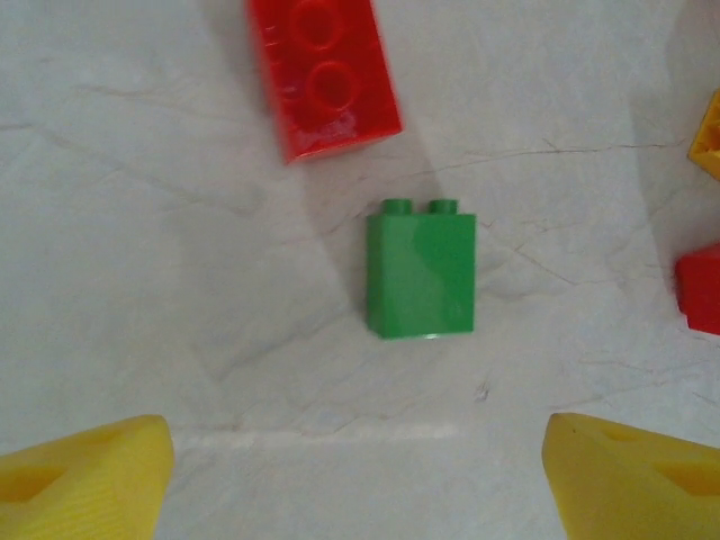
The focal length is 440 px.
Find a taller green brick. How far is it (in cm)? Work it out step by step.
Pixel: (421, 253)
Endpoints: (421, 214), (421, 335)
Span in the image = 335 - 214 = 121 px
Actual span ≈ 3.7 cm
Distance from the camera = focal length * actual span / span in the image = 440 * 3.7 / 121 = 13.5 cm
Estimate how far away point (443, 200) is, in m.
0.140
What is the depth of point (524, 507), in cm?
17.4
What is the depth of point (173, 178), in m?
0.127
